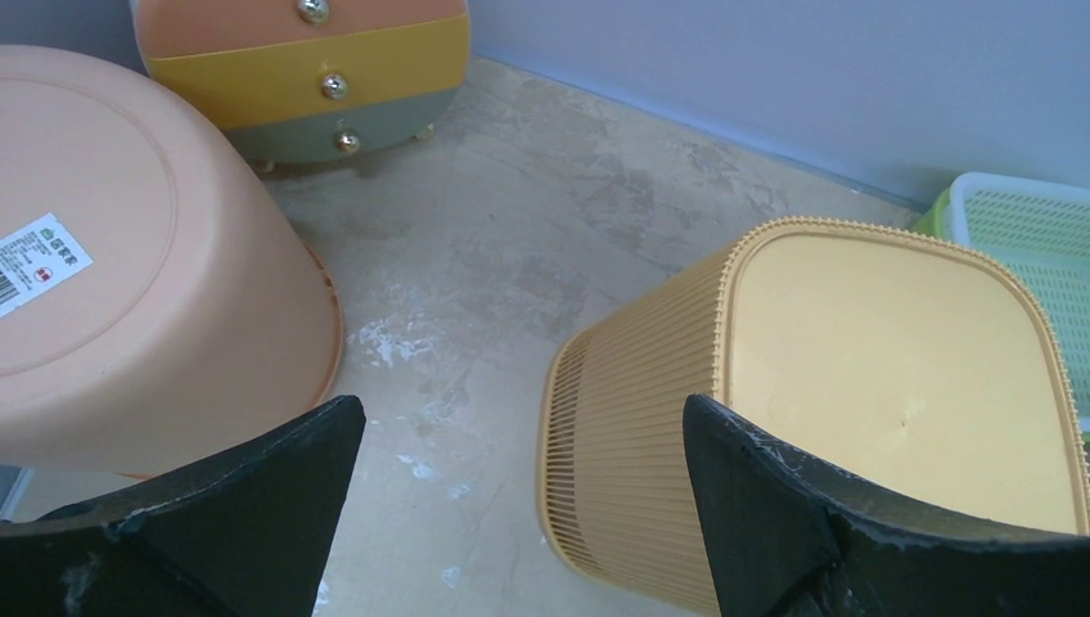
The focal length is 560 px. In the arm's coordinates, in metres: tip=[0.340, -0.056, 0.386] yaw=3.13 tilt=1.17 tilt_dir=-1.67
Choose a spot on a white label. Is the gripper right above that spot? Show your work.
White label: pixel (39, 261)
Spot straight below the gripper: (456, 470)
Error right in the picture ~ -0.205 m
Error up in the picture ~ 0.078 m
Picture right, in the arm's axes = (cos(yaw), sin(yaw)) = (cos(3.13), sin(3.13)) = (-1.000, 0.012)
Picture up, in the arm's axes = (-sin(yaw), cos(yaw)) = (-0.012, -1.000)
Move = error right * picture right + error up * picture up = -0.205 * (-1.000, 0.012) + 0.078 * (-0.012, -1.000) = (0.204, -0.080) m
Goal = tip + move = (0.340, -0.056) + (0.204, -0.080) = (0.544, -0.136) m
Distance to move = sqrt(0.204**2 + (-0.080)**2) = 0.219 m
Lined up (within 0.02 m)? 0.219 >= 0.02, so no
